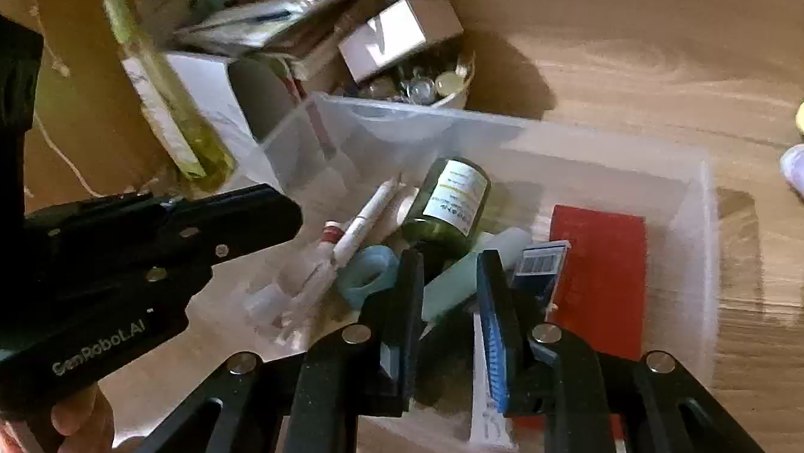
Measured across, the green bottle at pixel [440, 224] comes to 1.5 inches.
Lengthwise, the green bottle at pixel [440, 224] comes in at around 2.4 inches.
